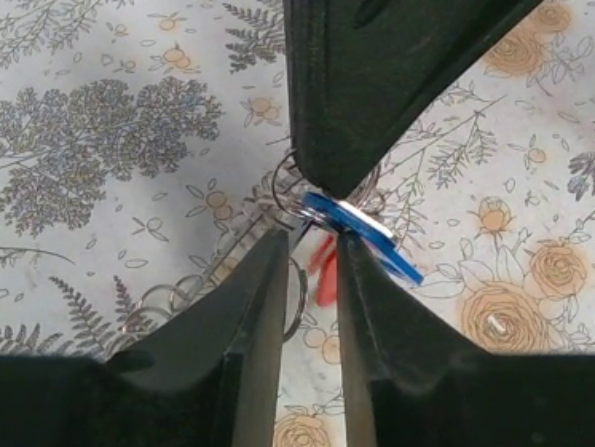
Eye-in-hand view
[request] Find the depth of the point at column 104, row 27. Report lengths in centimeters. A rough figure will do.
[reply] 35 centimetres
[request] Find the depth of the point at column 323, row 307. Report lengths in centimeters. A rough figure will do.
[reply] 28 centimetres
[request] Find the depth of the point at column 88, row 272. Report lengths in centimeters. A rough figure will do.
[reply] 29 centimetres
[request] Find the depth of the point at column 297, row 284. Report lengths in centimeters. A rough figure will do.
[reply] 29 centimetres
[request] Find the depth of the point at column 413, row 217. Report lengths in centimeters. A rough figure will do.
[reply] 30 centimetres
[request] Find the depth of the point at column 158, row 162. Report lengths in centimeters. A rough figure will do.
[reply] 31 centimetres
